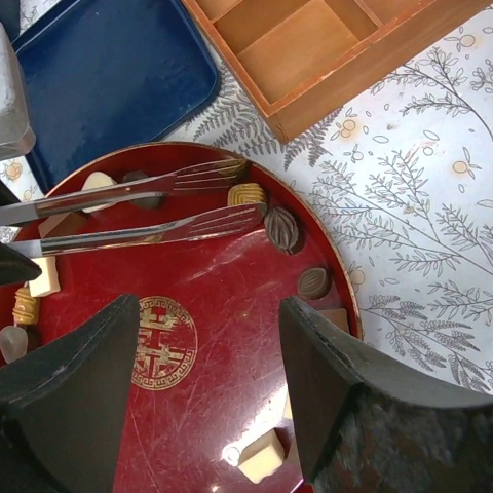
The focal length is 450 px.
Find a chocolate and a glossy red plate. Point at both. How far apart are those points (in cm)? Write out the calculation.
Chocolate: at (313, 281), depth ≈ 29.2 cm
Glossy red plate: at (207, 390), depth ≈ 31.7 cm
Gap across the image ≈ 10.6 cm
Depth gap = 31.7 - 29.2 = 2.5 cm
Total distance = sqrt(gap across the image^2 + depth gap^2) = sqrt(10.6^2 + 2.5^2) = 10.9 cm
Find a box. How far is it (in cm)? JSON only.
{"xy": [307, 50], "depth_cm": 33.3}
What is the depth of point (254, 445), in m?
0.29
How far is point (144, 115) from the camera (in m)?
0.38
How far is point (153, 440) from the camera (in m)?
0.33
